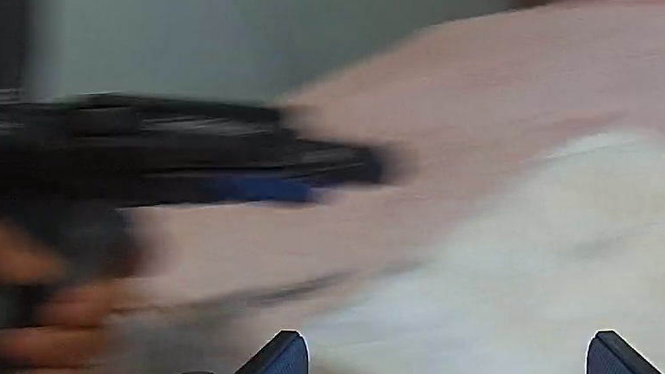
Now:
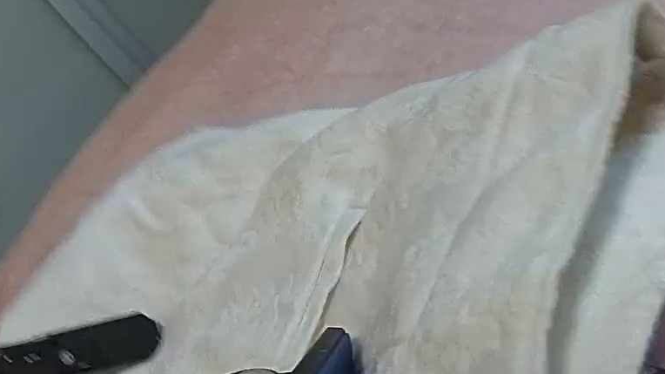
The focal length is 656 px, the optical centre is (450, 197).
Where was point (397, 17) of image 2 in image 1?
[632, 70]
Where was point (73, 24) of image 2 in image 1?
[266, 14]
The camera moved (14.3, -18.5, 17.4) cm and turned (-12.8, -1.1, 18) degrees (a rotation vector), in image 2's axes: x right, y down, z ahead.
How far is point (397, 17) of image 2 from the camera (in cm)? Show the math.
Same point in image 1: (632, 70)
Lens distortion: too large to triangulate
Depth ≈ 35.2 cm
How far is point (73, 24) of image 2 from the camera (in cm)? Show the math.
Same point in image 1: (266, 14)
Lens distortion: too large to triangulate
Depth ≈ 85.7 cm
